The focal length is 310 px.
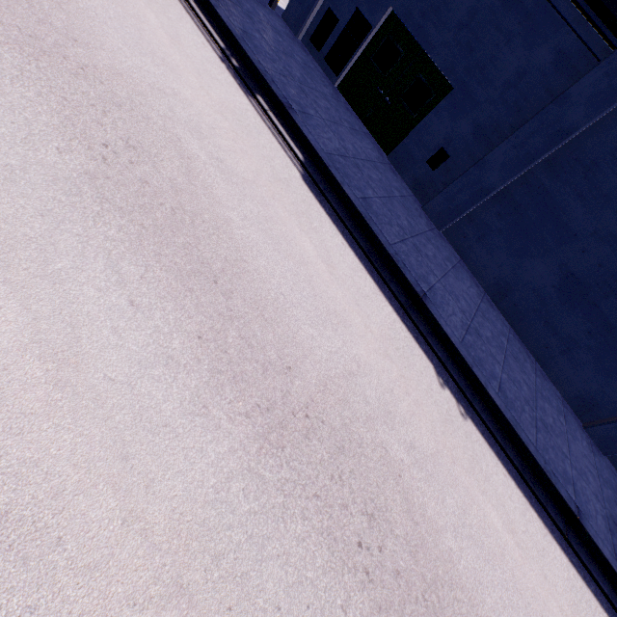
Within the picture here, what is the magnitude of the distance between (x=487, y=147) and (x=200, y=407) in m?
9.72

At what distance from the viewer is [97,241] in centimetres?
286

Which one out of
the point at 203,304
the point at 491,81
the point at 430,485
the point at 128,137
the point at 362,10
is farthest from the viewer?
the point at 362,10

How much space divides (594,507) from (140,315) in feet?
30.9

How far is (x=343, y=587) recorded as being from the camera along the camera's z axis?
2.72 m

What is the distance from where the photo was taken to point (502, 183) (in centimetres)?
830

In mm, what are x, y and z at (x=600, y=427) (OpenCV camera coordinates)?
(8227, 3359, 8703)

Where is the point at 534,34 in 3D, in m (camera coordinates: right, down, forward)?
(5.34, -6.48, 7.29)

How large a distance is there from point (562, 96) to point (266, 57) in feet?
23.1

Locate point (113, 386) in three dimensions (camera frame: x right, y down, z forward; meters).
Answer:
(-1.50, 0.60, 2.38)

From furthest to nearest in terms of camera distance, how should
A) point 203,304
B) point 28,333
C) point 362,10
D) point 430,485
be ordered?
1. point 362,10
2. point 430,485
3. point 203,304
4. point 28,333

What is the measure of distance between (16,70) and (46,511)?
13.8 ft

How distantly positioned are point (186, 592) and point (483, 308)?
8.84 m

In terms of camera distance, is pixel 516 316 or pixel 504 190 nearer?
pixel 504 190

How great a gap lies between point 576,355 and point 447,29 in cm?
953

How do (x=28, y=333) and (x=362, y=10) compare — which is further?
(x=362, y=10)

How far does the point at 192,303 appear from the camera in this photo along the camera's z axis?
3166 mm

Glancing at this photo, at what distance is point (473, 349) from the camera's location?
261 inches

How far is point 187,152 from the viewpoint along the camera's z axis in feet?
14.0

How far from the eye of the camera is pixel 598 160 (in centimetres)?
732

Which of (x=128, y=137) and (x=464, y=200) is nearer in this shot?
(x=128, y=137)

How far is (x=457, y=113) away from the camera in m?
8.57

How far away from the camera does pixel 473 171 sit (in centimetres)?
859
